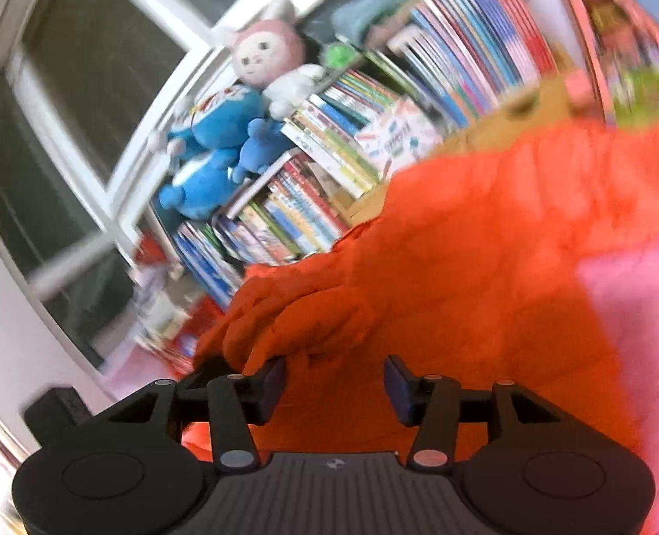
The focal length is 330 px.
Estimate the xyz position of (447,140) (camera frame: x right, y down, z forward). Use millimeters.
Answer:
(184, -202, 471)

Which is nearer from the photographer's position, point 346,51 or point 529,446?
point 529,446

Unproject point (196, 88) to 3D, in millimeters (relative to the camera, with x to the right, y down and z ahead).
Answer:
(-331, -451, 688)

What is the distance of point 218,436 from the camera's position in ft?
0.205

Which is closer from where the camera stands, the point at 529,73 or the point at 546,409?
the point at 546,409

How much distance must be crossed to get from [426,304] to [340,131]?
435mm

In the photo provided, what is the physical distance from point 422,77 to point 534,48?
0.211 metres

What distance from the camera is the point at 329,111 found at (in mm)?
566

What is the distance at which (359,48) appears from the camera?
508 mm

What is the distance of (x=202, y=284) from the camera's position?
0.723 meters

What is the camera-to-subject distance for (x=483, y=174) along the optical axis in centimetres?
29.5

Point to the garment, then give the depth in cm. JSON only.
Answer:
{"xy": [482, 228], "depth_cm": 27.2}

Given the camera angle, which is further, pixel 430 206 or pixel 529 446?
pixel 430 206

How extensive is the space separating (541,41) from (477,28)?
11.2 centimetres

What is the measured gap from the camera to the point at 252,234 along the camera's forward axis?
2.245 feet

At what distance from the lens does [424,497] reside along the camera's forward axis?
4.4cm

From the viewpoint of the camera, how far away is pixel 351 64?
517mm

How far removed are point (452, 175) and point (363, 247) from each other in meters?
0.129
